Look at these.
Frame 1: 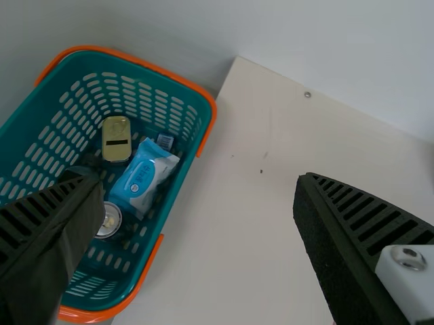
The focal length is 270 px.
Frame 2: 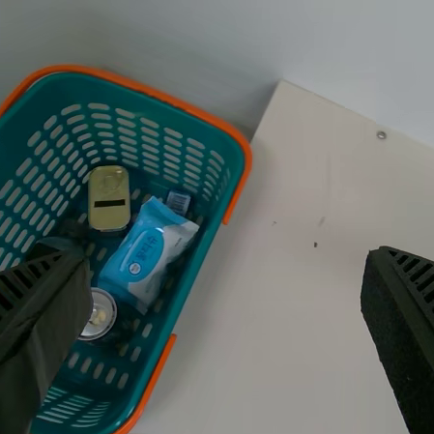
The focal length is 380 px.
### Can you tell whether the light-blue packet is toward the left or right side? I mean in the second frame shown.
left

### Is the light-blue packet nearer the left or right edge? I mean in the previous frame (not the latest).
left

